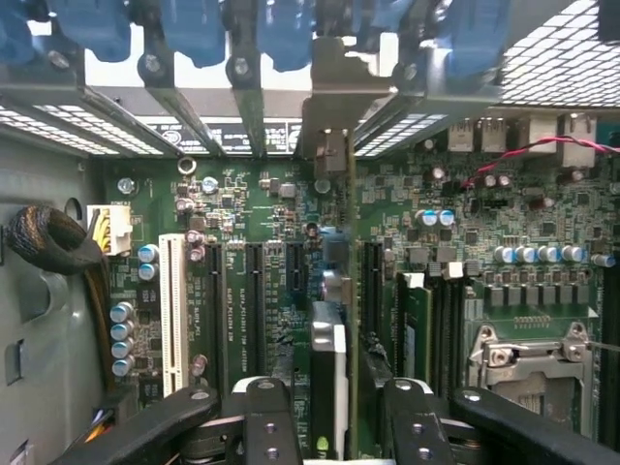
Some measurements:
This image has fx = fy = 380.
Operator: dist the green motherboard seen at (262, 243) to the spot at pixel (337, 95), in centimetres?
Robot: They're about 11.6 cm apart.
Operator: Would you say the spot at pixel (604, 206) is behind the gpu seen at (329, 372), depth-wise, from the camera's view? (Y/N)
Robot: Y
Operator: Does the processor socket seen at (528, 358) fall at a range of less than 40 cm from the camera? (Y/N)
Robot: Y
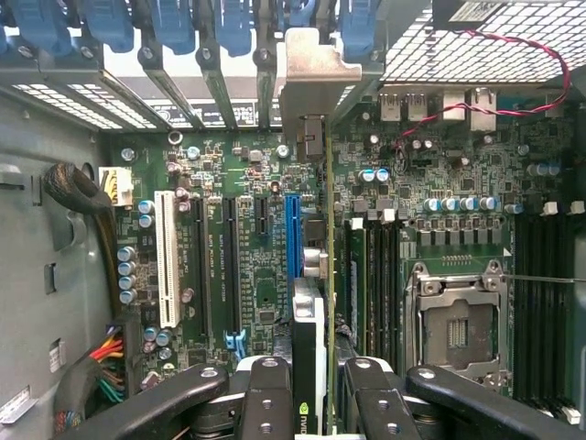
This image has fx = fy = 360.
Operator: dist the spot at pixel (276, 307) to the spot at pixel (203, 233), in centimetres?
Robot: They're about 7.0 cm apart.
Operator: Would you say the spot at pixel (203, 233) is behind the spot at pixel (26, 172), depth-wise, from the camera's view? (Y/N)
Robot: Y
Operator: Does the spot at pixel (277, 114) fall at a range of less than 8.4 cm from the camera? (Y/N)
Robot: N
